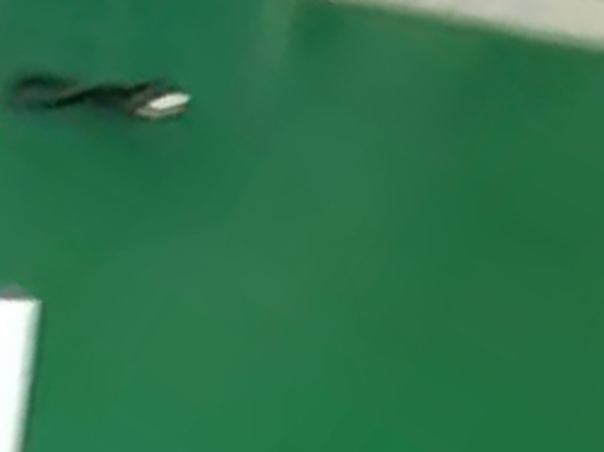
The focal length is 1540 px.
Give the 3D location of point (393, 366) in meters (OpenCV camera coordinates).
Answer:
(0.046, 0.071, 0.782)

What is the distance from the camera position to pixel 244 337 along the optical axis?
788mm

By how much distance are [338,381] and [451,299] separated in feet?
0.229

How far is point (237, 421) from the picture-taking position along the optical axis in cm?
78.1

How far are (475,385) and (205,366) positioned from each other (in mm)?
135

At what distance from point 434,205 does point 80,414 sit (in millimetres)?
208

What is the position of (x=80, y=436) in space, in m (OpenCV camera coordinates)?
(-0.112, 0.107, 0.775)

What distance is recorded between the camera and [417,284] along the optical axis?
78.5cm

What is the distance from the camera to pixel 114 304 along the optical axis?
787 millimetres

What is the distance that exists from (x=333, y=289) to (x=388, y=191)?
57 millimetres

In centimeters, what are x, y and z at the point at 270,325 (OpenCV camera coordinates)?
(-1.6, 5.1, 78.8)

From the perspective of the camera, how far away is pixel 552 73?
77.9 cm

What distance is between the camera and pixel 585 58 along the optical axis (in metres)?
0.776

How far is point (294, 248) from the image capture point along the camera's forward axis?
31.19 inches

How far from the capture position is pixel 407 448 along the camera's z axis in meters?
0.776

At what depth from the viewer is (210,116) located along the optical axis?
803 millimetres

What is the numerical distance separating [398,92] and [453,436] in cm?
17.5

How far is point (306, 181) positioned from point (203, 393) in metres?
0.121
